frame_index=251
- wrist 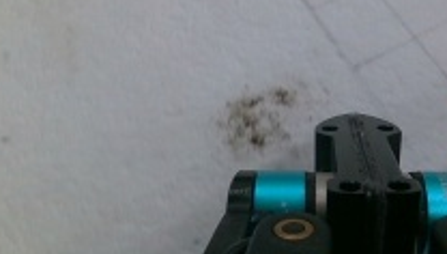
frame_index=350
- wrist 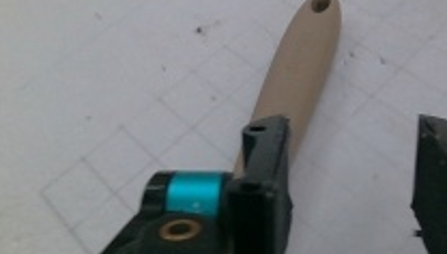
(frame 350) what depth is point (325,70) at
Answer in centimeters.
19.2 cm
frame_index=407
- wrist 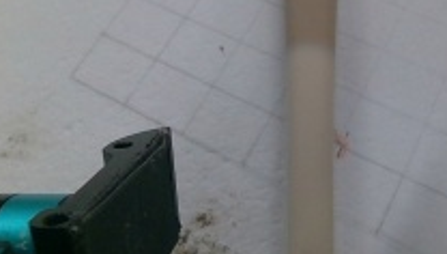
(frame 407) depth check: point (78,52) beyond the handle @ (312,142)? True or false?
True
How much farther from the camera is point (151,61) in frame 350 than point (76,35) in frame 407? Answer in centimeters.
4.2 cm
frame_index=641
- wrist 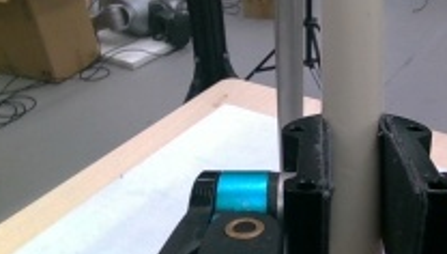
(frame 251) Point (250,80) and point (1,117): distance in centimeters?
6.8 cm
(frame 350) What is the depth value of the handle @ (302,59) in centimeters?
19.0 cm
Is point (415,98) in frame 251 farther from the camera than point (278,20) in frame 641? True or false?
False
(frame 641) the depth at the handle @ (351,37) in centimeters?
9.0 cm
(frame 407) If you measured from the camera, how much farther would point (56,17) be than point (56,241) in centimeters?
12.0 cm
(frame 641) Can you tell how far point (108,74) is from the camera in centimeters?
233.7 cm
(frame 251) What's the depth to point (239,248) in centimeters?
7.0 cm
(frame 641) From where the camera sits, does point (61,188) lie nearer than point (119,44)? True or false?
True
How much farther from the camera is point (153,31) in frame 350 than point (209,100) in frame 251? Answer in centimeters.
11.0 cm
